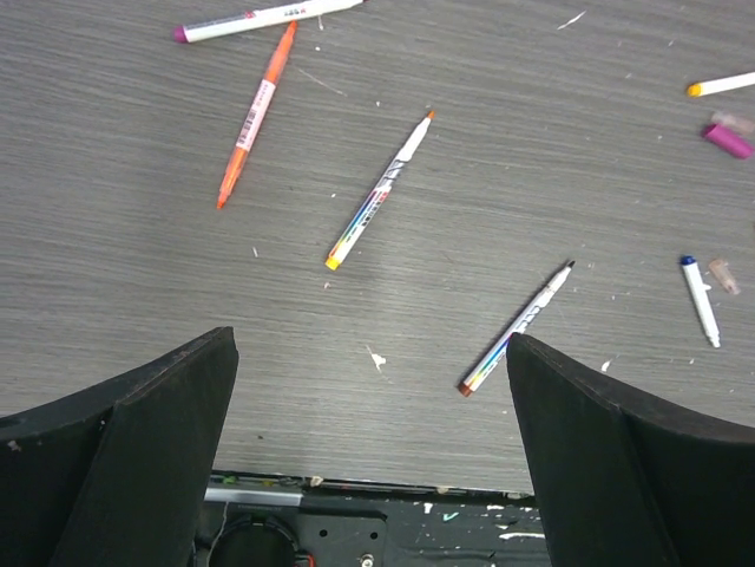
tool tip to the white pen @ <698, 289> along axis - 15.5 centimetres
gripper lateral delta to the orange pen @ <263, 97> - left: 7.6 centimetres
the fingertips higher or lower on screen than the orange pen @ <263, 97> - lower
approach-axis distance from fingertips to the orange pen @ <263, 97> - 21.5 centimetres
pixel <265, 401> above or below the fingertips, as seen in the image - below
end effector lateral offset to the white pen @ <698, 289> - right: 26.5 centimetres
